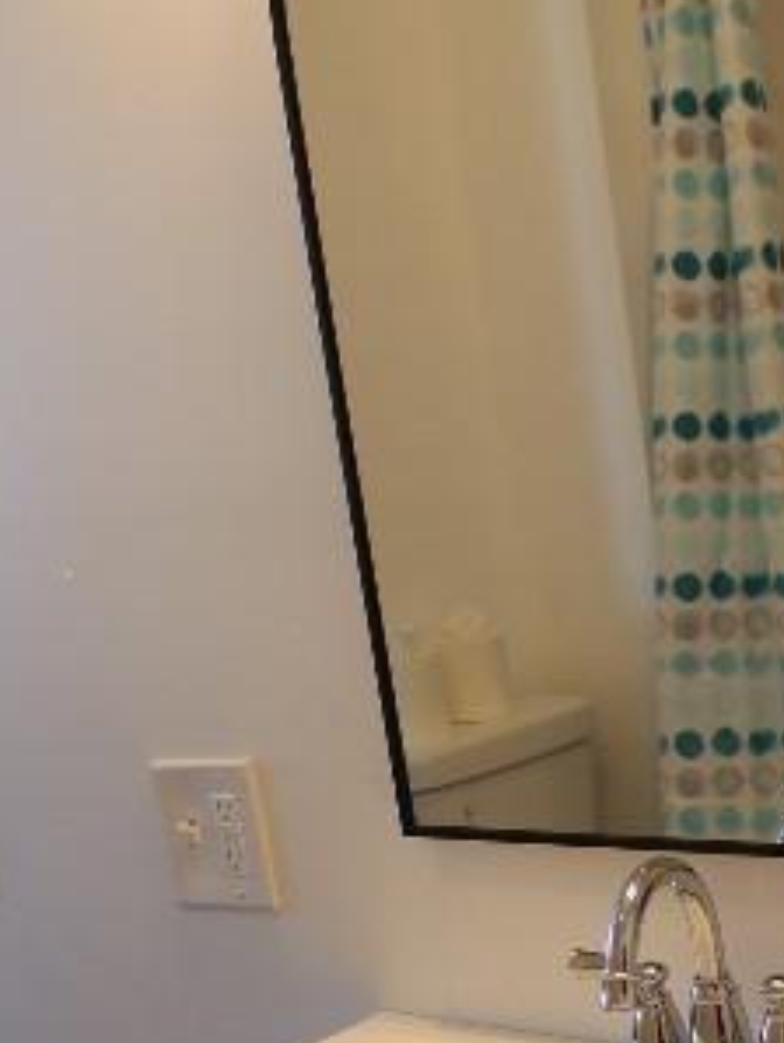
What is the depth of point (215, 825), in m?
1.930
